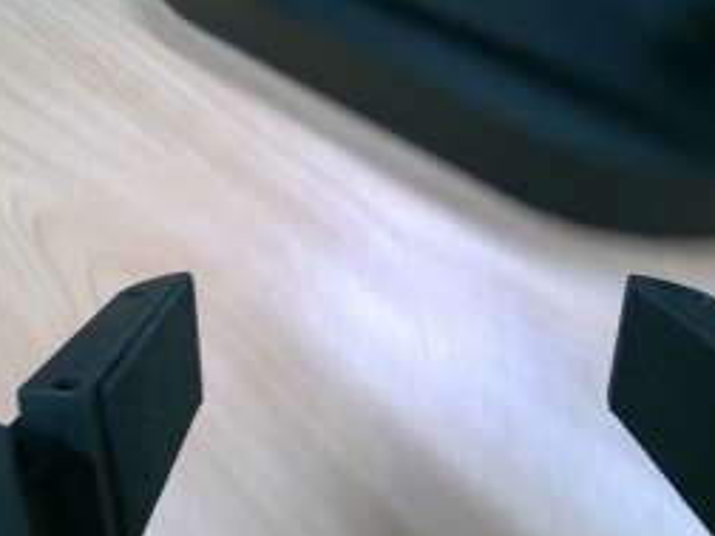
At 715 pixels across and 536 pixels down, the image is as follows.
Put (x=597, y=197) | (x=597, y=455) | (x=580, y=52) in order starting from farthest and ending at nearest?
(x=580, y=52)
(x=597, y=197)
(x=597, y=455)

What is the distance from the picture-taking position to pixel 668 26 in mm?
216

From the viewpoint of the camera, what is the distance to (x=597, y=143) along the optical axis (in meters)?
0.190

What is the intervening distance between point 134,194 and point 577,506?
0.154 m

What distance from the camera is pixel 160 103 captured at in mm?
219

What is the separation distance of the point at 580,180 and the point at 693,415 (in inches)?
3.56

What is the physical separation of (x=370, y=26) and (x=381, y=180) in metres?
0.075

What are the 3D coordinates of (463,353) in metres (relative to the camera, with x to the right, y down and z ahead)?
(0.027, 0.022, 0.155)

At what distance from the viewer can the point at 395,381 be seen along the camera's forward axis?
0.152 m

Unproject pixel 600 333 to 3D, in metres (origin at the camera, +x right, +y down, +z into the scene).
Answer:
(0.061, 0.017, 0.155)

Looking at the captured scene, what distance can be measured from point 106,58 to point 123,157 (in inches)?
2.19

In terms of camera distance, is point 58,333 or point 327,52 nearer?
point 58,333

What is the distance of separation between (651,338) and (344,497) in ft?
0.255

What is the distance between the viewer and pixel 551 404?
5.73 inches

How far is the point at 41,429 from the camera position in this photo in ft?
0.223

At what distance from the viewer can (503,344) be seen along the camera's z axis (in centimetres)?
15.5

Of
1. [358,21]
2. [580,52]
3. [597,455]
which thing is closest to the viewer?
[597,455]

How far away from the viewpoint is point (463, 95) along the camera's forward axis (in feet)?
0.542

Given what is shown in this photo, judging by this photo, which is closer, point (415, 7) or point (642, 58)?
point (642, 58)

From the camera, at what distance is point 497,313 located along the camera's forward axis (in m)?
0.160

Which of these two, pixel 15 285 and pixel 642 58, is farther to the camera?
pixel 642 58

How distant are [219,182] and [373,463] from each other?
0.332 ft

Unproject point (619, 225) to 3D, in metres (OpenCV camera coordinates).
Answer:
(0.070, -0.011, 0.166)
